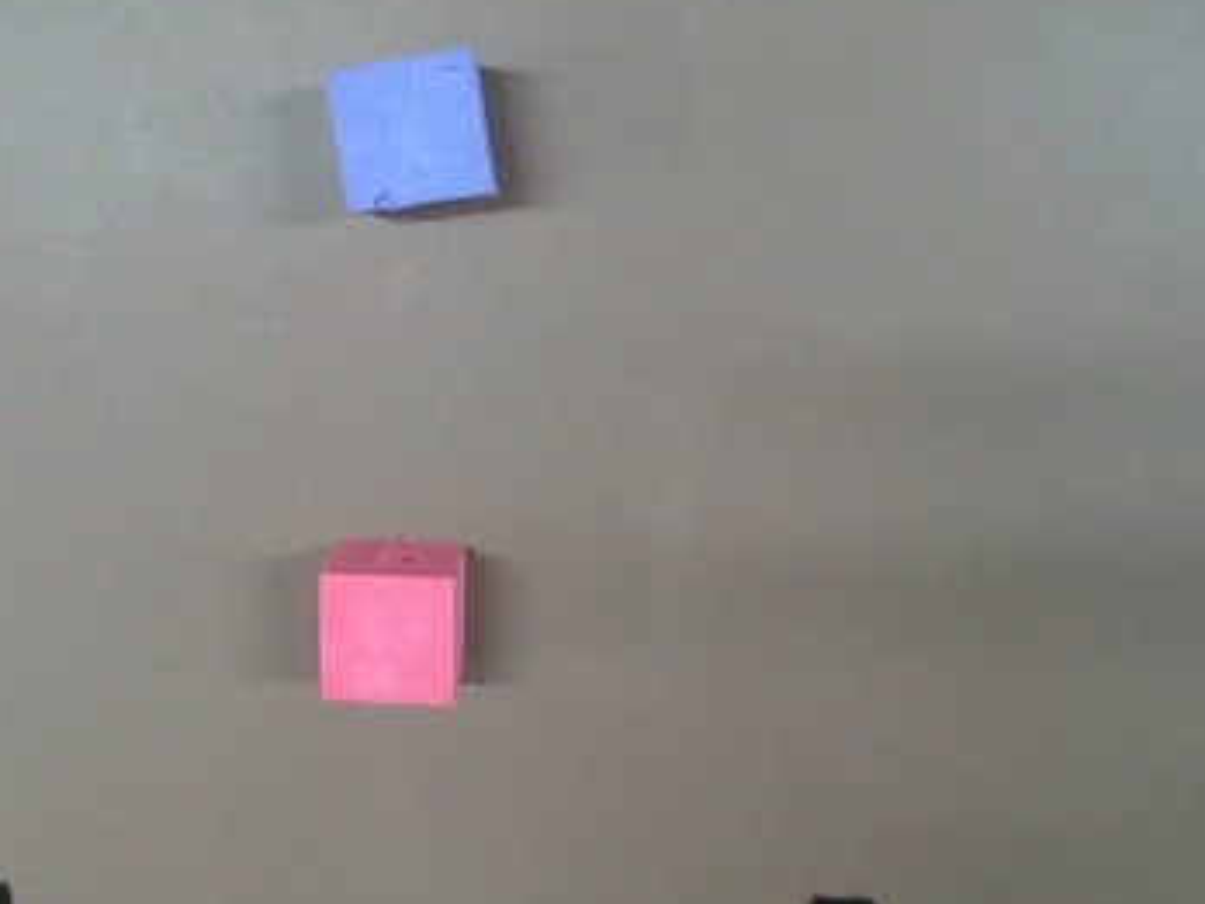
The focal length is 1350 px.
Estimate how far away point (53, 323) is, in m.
0.635
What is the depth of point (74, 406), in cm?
64.2
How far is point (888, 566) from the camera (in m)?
0.636
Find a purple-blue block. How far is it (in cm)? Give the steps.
Pixel: (410, 129)
Opposite edges: (336, 144), (486, 121)
Span in pixels = √((486 − 336)² + (144 − 121)²) = 152 px
Real span ≈ 6.3 cm
Depth = focal length × real span / span in pixels = 1350 × 6.3 / 152 = 56.0 cm
